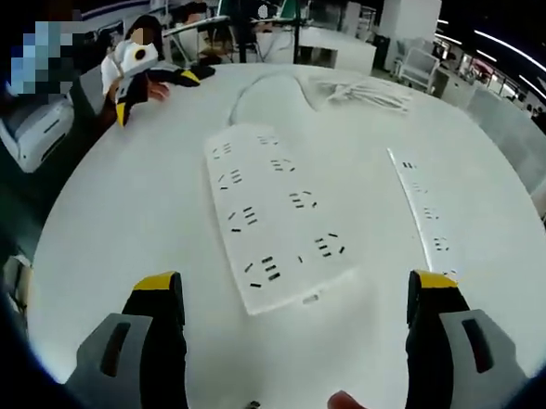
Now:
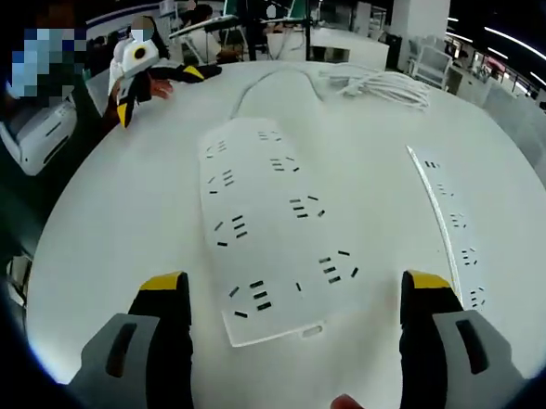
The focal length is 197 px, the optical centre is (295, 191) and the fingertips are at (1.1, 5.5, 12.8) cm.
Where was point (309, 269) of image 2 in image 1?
[306, 247]
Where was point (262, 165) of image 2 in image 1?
[264, 166]
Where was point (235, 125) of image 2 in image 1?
[237, 130]
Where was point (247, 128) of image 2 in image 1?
[248, 133]
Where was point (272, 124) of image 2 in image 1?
[270, 130]
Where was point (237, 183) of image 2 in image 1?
[244, 180]
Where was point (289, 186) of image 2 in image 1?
[287, 183]
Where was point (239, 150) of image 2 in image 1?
[243, 153]
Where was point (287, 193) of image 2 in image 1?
[286, 188]
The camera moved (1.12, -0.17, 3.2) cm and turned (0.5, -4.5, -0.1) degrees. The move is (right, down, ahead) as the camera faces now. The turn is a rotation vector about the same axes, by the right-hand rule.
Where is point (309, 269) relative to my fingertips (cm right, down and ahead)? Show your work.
Same point in image 1: (306, 247)
Lens distortion: too large to triangulate
Estimated depth ≈ 9.8 cm
Right of the camera ≈ 0.7 cm
Down from the camera ≈ 4.2 cm
Offset = (right, down, depth) - fingertips = (0.7, 4.2, 9.8) - (1.1, 5.5, 12.8) = (-0.4, -1.3, -3.0) cm
Between the fingers? maybe
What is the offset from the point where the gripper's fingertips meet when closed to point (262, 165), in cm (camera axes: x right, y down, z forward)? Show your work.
Same point in image 1: (264, 166)
Lens distortion: small
Without the rotation = (264, 166) rotated by (-0.5, 4.5, 0.1) degrees = (280, 168)
Disparity in x = 280 - 262 = 18 px
Pixels from centre = 280 - 295 = -15 px
Depth = (focal length · move right - pixels from centre · move ahead) / disparity = (197 · 1.12 - (-15) · 3.2) / 18 = (220.64 - (-48)) / 18 = 268.64 / 18 = 14.9 cm
Right of the camera = (x - centre x) · depth / focal length = (262 - 295) · 14.9 / 197 = -2.5 cm
Down from the camera = (y - centre y) · depth / focal length = (165 - 191) · 14.9 / 197 = -2.0 cm
Offset = (right, down, depth) - fingertips = (-2.5, -2.0, 14.9) - (1.1, 5.5, 12.8) = (-3.6, -7.5, 2.1) cm
Between the fingers? no
